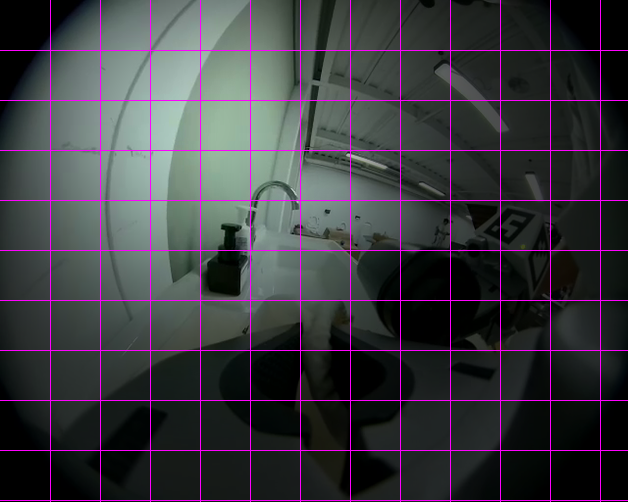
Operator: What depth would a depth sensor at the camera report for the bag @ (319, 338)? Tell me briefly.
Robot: 8cm, roughly.
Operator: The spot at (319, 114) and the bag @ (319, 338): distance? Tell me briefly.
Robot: Best guess: 329cm.
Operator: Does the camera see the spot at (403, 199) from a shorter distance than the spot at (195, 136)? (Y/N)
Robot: N
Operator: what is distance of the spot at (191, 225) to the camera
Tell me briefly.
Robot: 40cm or so.
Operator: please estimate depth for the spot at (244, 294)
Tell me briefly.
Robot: Depth: 30cm.
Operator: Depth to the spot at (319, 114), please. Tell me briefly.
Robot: About 214cm from the camera.
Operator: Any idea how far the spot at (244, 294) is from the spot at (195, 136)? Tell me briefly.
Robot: Looks like 48cm.
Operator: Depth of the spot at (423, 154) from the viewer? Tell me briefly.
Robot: Around 275cm.
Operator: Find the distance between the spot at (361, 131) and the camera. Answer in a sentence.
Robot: The depth is 272cm.
